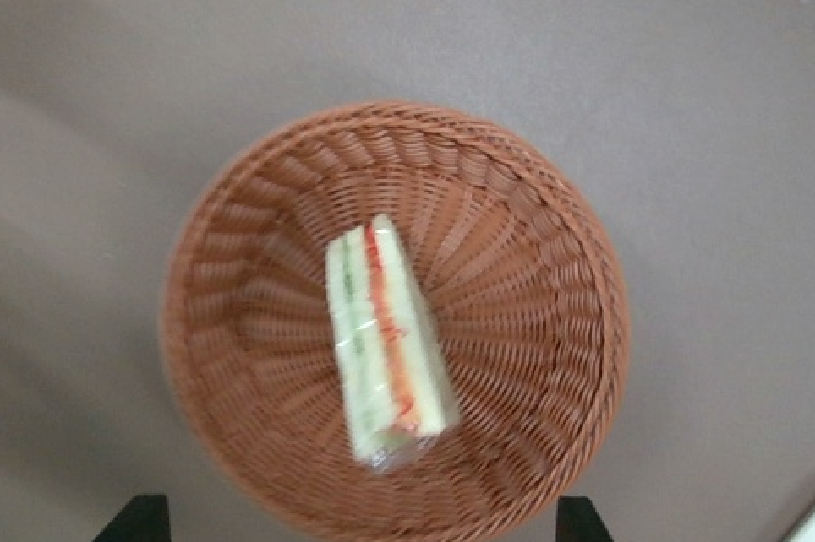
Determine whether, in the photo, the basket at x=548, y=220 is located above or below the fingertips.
The basket at x=548, y=220 appears above the fingertips in the photo.
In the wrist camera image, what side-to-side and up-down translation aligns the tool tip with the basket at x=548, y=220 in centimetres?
Move 9.3 centimeters right and 5.8 centimeters up.
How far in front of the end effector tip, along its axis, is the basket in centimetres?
24.8 centimeters.
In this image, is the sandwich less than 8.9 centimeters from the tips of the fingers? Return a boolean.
false
